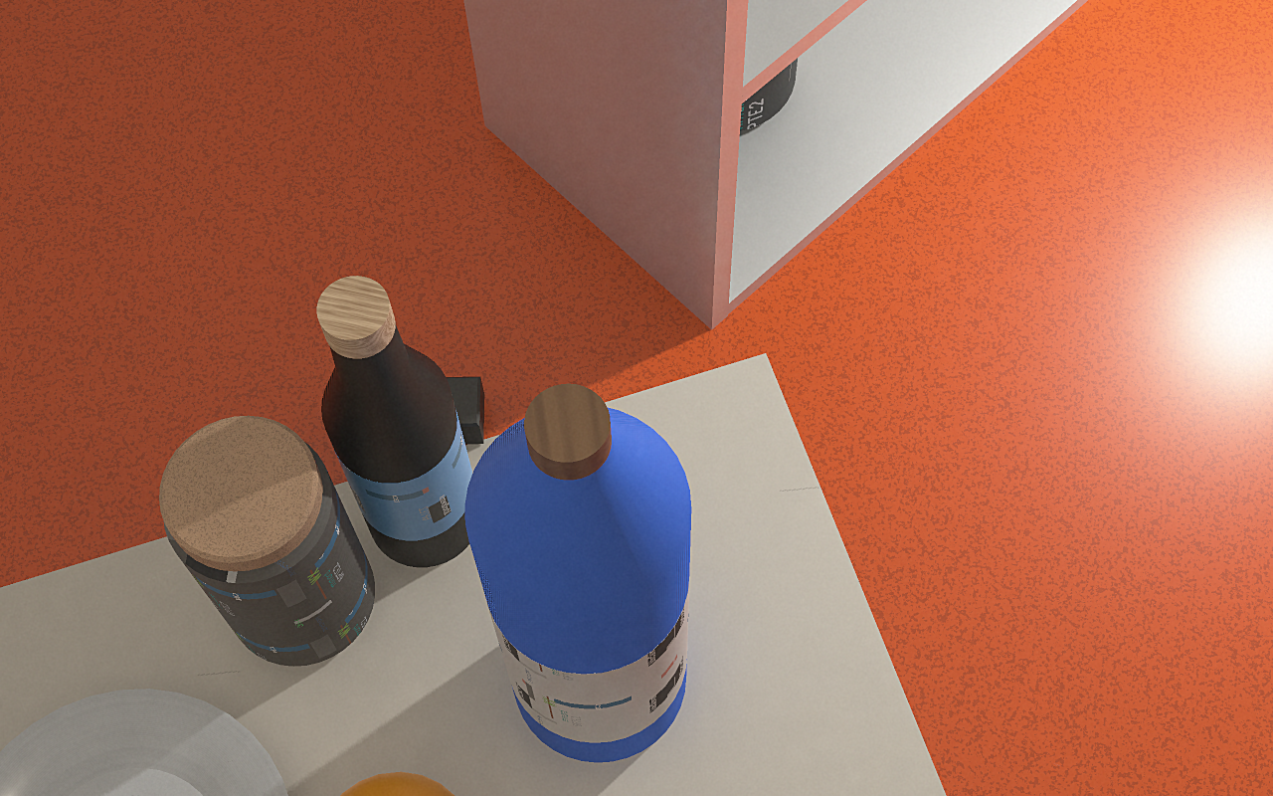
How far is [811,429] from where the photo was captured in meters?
0.94

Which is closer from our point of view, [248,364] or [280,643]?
[280,643]

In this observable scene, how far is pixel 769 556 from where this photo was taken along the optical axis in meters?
0.91

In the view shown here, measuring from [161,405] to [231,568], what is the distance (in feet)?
0.73

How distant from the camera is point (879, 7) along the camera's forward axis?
104.5cm

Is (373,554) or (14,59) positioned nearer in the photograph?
(373,554)

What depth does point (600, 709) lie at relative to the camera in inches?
30.55

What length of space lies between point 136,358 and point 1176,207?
1.951 ft

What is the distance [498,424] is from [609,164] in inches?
6.01

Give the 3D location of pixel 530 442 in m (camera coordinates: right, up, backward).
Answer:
(-0.037, -0.015, -0.599)

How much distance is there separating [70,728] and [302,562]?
0.599 feet

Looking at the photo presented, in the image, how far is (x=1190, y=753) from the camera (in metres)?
0.86

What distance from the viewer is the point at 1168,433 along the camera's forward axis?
936 mm

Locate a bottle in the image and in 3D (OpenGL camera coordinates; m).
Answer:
(586, 572), at (-0.019, -0.064, -0.642)

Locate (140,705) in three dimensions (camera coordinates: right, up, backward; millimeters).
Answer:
(-247, -153, -865)

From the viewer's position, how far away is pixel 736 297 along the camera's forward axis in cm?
96.2

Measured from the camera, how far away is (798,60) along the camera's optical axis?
40.52 inches

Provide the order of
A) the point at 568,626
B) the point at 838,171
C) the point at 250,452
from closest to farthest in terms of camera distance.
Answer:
1. the point at 568,626
2. the point at 250,452
3. the point at 838,171
